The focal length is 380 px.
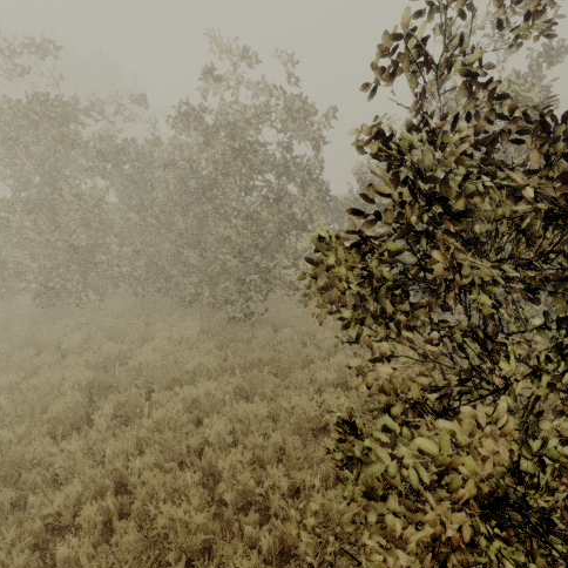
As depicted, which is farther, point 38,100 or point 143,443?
point 38,100

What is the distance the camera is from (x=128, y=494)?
5442mm

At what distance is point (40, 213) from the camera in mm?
9650

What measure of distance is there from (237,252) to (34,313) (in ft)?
25.3

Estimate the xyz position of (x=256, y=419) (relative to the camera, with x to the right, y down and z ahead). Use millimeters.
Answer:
(-443, 2223, 6371)

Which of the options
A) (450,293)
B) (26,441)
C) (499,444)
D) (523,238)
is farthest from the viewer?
(26,441)

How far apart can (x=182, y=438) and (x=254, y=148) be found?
19.7 feet

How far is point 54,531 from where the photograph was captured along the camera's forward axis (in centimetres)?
495

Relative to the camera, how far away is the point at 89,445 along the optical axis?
6222mm

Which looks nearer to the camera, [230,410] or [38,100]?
[230,410]

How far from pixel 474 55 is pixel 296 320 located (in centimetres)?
968

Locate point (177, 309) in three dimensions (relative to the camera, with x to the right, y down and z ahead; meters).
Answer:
(-3.51, 0.81, 12.70)

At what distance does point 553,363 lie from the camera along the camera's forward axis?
3.96ft

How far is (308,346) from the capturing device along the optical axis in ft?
30.6

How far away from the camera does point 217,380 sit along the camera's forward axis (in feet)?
26.0

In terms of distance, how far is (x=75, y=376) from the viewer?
8.29 m

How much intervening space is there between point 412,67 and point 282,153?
7.31 metres

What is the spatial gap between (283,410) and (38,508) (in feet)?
11.4

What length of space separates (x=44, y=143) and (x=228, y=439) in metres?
8.60

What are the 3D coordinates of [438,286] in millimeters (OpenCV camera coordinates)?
(827, 13, 1982)

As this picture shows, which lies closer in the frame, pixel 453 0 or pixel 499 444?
pixel 499 444

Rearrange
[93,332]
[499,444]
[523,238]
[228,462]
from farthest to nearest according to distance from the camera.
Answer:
1. [93,332]
2. [228,462]
3. [523,238]
4. [499,444]

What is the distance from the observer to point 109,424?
6707 millimetres
